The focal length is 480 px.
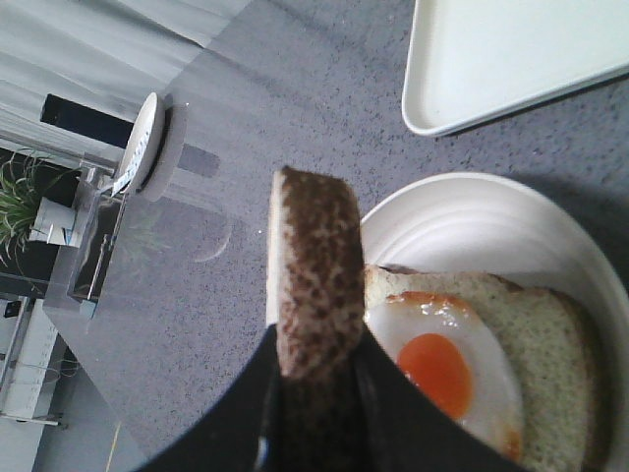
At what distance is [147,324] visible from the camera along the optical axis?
0.658 meters

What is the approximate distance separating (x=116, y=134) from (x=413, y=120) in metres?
1.078

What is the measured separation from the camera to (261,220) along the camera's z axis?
17.20 inches

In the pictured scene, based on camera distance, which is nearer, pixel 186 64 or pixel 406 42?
pixel 406 42

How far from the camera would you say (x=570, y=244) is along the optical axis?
177 millimetres

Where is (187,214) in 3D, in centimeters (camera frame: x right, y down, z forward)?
(-16.4, -1.3, 64.1)

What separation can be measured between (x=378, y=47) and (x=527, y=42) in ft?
0.453

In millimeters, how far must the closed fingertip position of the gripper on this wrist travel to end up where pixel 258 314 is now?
276

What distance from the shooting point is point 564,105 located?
0.222 meters

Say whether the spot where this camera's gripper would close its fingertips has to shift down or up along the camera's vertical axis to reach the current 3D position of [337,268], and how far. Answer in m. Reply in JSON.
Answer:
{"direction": "up", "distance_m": 0.024}

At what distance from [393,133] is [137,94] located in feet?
3.204

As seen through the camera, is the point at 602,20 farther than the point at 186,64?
No

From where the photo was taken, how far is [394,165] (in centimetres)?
30.7

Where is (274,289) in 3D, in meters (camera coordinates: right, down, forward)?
(-0.007, 0.013, 0.095)

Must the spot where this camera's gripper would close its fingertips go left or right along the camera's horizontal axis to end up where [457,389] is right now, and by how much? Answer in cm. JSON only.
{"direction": "right", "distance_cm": 5.4}

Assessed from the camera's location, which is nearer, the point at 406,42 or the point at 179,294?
the point at 406,42

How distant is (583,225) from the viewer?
0.649ft

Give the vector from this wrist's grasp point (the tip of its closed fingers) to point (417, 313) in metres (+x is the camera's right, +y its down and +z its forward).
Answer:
(0.045, 0.008, 0.102)

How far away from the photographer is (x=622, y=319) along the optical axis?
15.3 centimetres

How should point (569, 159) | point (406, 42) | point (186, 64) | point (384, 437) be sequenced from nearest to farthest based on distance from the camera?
point (384, 437), point (569, 159), point (406, 42), point (186, 64)

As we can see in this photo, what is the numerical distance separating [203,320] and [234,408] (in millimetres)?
425

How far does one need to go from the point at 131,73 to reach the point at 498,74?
0.958 m

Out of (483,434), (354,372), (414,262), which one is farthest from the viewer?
(414,262)

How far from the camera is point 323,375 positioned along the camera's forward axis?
0.085m

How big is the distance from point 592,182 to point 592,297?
54 mm

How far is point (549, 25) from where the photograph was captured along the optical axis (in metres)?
0.242

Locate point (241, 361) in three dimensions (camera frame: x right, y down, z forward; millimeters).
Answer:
(-56, 110, 390)
